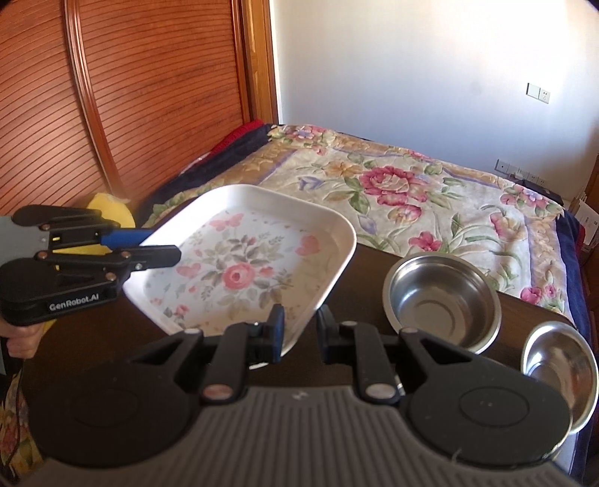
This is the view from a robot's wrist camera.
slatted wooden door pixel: 150,93
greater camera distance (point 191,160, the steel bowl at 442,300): point 191,160
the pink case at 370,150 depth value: not in the image
